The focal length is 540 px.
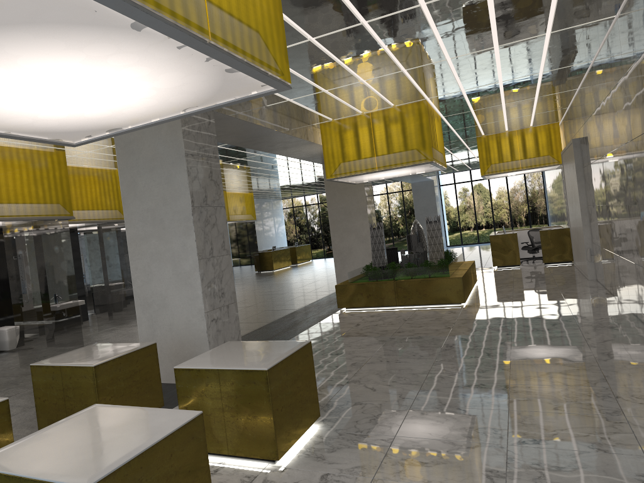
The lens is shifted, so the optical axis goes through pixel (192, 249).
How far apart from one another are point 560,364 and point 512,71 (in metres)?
7.73

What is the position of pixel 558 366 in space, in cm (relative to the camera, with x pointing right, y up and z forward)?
(591, -188, 866)

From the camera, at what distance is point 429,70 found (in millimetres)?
12004

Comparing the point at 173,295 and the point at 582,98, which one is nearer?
the point at 173,295

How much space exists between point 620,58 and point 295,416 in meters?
9.44

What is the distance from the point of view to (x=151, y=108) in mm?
5735

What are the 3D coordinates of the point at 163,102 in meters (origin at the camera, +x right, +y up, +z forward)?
(-0.28, 1.52, 5.57)

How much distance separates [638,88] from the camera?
901 centimetres

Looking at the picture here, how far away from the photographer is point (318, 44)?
31.7ft

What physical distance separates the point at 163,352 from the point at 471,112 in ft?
46.3

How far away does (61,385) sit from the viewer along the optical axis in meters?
7.80

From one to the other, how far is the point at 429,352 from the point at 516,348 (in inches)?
59.8

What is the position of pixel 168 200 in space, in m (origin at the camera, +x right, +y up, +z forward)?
(-0.44, 0.93, 10.29)

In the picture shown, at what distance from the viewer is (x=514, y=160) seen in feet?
76.3

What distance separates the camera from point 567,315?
488 inches

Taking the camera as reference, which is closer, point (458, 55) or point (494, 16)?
point (494, 16)

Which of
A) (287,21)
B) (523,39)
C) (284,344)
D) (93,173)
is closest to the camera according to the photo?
(284,344)

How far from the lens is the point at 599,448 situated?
18.6 ft

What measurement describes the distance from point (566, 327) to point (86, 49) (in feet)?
38.5

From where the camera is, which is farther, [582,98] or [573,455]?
[582,98]

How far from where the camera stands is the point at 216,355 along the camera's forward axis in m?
7.13

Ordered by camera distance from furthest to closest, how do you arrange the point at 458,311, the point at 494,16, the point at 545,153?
the point at 545,153, the point at 458,311, the point at 494,16

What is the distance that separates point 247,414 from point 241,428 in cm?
20
